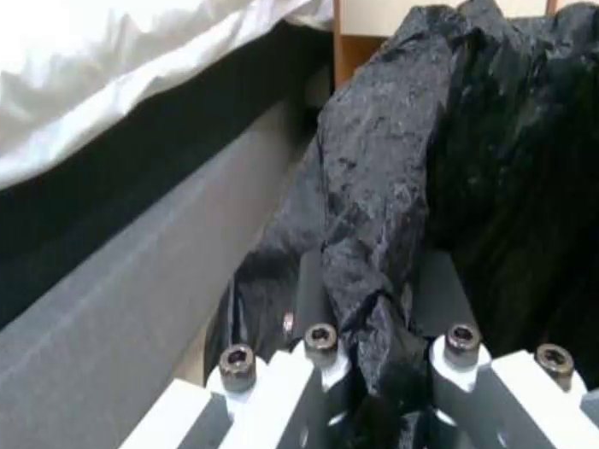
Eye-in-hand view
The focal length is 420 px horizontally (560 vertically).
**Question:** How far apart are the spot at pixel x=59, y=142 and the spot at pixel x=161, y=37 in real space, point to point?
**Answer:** About 13.7cm.

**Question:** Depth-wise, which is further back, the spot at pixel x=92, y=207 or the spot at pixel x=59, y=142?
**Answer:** The spot at pixel x=92, y=207.

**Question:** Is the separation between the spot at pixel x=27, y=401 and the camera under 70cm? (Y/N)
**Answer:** Y.

